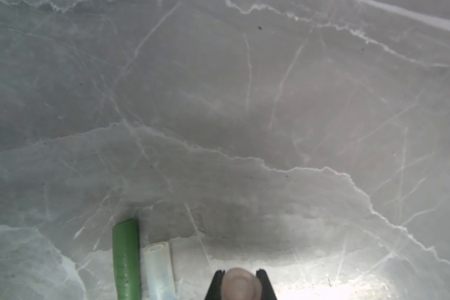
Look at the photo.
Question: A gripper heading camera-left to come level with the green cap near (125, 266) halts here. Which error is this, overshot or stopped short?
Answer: stopped short

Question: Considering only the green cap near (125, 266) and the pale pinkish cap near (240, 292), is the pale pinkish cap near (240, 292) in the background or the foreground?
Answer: the foreground

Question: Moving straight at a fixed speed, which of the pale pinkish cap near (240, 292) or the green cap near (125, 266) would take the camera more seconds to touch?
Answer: the green cap

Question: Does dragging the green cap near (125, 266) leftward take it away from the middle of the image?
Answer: yes

